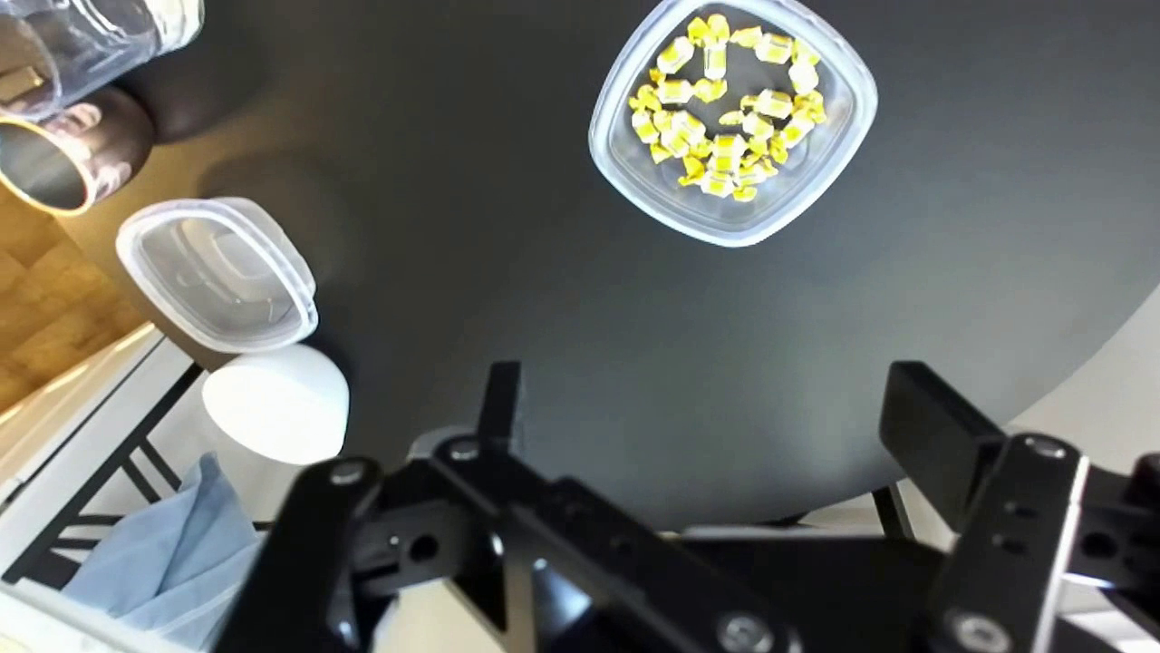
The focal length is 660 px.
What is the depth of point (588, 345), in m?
0.683
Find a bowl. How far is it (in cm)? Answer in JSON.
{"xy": [733, 232], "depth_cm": 55.2}
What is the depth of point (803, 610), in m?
0.083
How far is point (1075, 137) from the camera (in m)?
0.474
